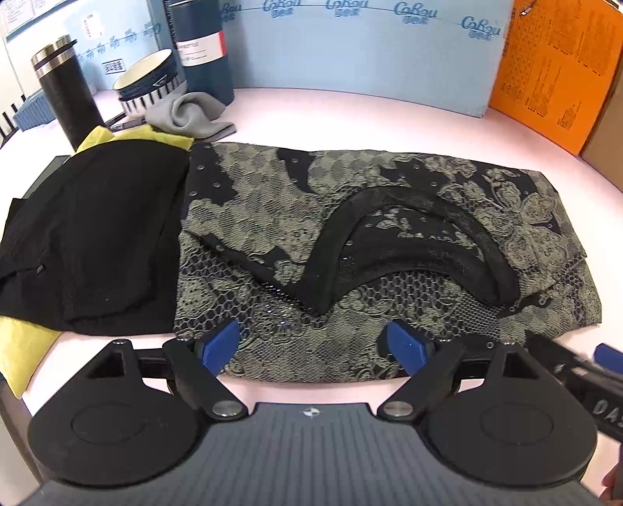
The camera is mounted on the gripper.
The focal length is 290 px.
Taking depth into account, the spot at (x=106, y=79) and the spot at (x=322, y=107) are 0.597 meters apart.
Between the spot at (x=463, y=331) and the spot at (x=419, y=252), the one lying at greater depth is the spot at (x=419, y=252).
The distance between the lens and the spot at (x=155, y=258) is 0.210 meters.
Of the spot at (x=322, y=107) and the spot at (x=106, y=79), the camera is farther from the spot at (x=106, y=79).
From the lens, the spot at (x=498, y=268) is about 0.201 meters away.
